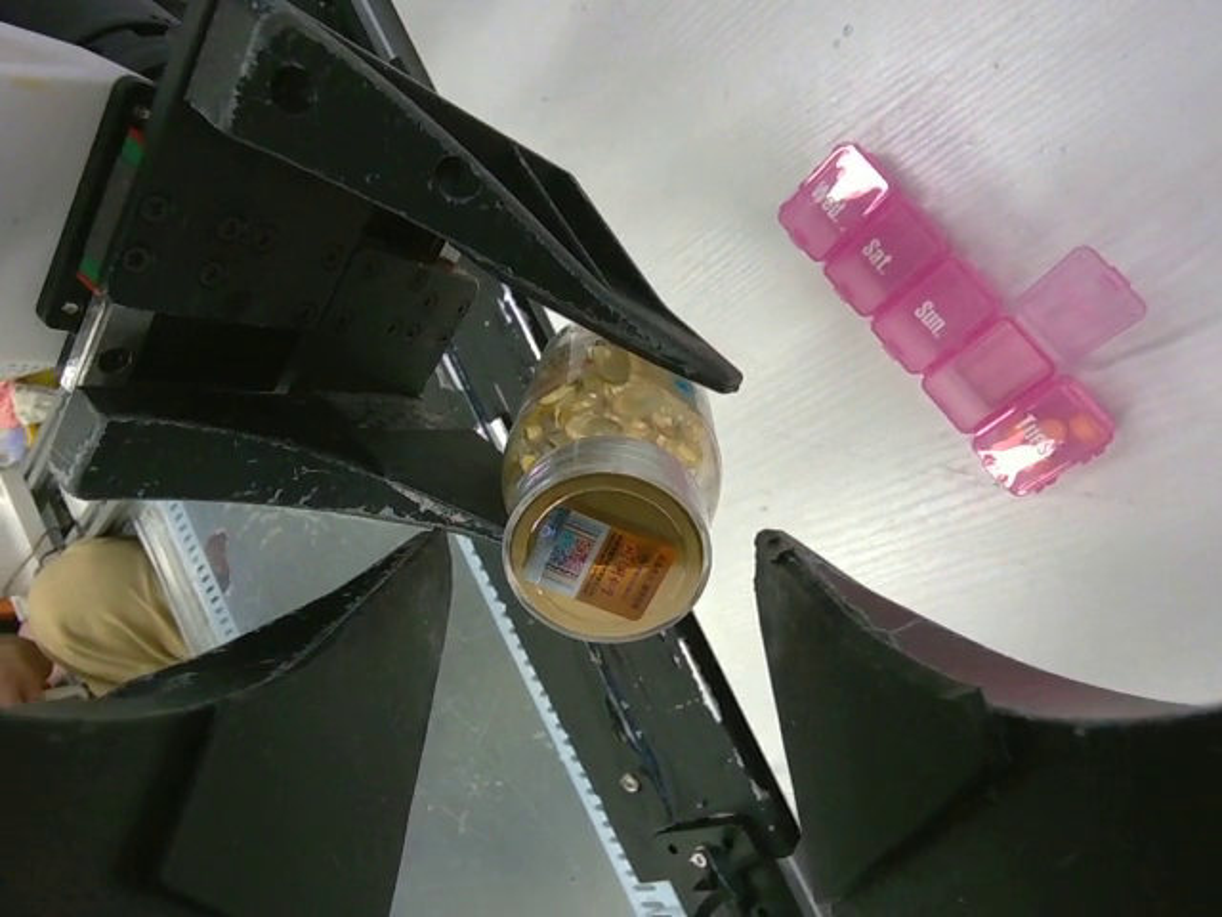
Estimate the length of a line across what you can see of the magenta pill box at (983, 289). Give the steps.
Physical size: about 13.2 cm
Edge pixels: (865, 151), (1112, 440)
Size in the image = sqrt((1112 - 865)^2 + (440 - 151)^2) = 380 px
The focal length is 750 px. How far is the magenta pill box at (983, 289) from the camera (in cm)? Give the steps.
Distance from the camera = focal length * physical size / size in the image = 750 * 13.2 / 380 = 26.1 cm
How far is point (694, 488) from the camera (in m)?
0.142
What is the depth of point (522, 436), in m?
0.172
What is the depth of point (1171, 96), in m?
0.234
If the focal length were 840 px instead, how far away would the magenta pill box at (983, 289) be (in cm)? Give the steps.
Distance from the camera = focal length * physical size / size in the image = 840 * 13.2 / 380 = 29.2 cm
